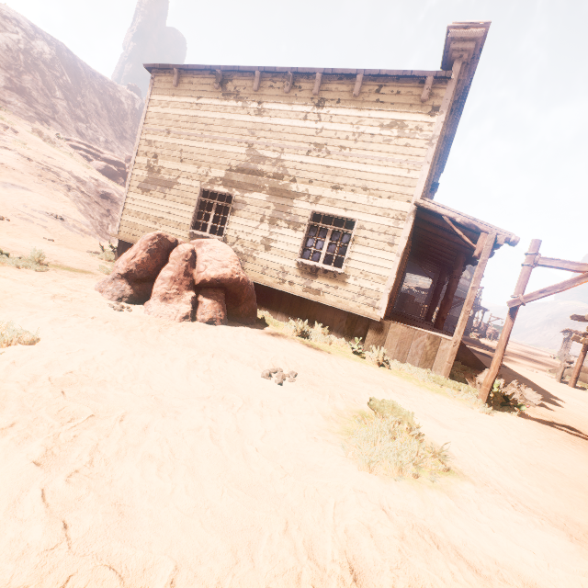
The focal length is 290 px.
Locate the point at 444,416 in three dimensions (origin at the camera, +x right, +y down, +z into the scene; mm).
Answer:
(2353, 1921, 4605)

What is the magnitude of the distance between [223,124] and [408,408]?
9680mm

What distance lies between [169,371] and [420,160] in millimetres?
7496

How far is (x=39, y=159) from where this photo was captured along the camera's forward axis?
20000 millimetres

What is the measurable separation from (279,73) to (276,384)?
30.2 ft

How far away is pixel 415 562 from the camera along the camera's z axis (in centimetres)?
185

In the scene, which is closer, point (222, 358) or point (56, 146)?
point (222, 358)

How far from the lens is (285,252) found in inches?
341

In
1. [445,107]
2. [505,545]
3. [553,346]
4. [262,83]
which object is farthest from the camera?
[553,346]

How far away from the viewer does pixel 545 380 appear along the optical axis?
12.4 meters

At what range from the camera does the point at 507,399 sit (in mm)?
5820

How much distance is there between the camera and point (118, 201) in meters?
23.6

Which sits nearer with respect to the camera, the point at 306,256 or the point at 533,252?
the point at 533,252

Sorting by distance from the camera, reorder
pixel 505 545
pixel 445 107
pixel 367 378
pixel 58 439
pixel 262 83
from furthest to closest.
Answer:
pixel 262 83 → pixel 445 107 → pixel 367 378 → pixel 505 545 → pixel 58 439

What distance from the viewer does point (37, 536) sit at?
4.54 ft

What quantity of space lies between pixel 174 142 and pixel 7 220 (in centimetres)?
763

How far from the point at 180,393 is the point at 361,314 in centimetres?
558

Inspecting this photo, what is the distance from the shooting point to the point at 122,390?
2828 millimetres

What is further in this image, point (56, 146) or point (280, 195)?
point (56, 146)

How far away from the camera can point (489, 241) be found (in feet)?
22.2

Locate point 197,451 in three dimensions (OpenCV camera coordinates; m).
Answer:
(-0.76, 1.23, 2.30)

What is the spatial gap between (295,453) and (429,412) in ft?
9.58

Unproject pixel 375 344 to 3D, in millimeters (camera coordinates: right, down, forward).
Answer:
(2134, 1314, 7715)
